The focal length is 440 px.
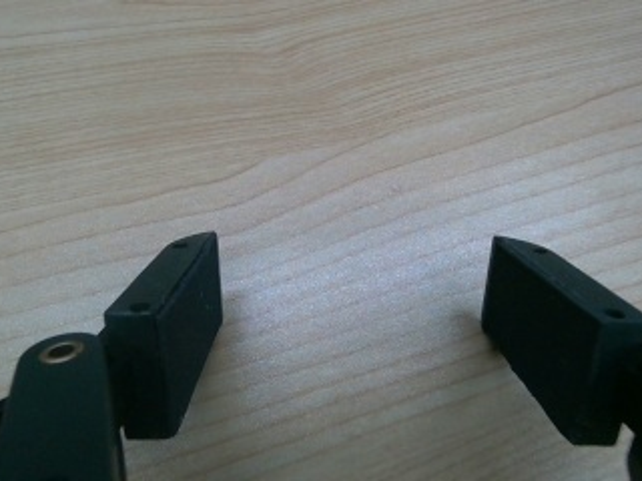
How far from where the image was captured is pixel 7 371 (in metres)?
0.101

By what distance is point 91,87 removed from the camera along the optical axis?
14.6 cm

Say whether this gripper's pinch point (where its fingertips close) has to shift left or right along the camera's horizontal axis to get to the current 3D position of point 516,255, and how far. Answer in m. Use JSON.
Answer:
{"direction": "right", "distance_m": 0.029}

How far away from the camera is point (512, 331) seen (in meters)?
0.084

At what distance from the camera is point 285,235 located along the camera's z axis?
0.121 m

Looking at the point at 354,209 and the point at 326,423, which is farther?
the point at 354,209

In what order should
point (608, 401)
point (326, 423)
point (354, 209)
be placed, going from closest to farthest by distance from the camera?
point (608, 401) < point (326, 423) < point (354, 209)

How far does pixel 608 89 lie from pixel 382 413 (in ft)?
0.451

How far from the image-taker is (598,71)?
15.7 centimetres

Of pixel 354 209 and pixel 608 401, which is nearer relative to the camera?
pixel 608 401

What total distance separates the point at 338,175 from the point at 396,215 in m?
0.021

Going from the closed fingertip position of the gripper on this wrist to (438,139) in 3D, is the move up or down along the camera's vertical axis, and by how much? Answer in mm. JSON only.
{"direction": "up", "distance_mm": 40}

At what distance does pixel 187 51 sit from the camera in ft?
0.513

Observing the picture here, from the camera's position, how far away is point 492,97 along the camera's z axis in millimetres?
149

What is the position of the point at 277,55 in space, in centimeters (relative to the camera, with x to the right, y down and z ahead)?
(-1.6, -6.7, 15.7)

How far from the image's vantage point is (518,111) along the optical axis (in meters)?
0.147

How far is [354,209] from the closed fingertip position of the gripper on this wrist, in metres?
0.021

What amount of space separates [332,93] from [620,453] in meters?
0.124

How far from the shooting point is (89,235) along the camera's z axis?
11.9 cm

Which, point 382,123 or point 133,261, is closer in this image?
point 133,261

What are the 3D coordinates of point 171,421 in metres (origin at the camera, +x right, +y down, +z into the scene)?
(-0.024, 0.029, 0.069)

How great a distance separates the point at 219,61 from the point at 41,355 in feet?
0.401

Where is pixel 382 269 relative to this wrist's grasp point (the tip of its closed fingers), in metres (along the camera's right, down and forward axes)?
(0.009, 0.000, 0.003)

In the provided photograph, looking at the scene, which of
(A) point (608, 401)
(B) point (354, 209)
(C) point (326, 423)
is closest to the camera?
(A) point (608, 401)

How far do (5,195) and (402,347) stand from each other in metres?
0.120

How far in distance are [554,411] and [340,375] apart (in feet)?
0.152

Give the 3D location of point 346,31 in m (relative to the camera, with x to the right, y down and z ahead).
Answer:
(0.009, -0.079, 0.164)
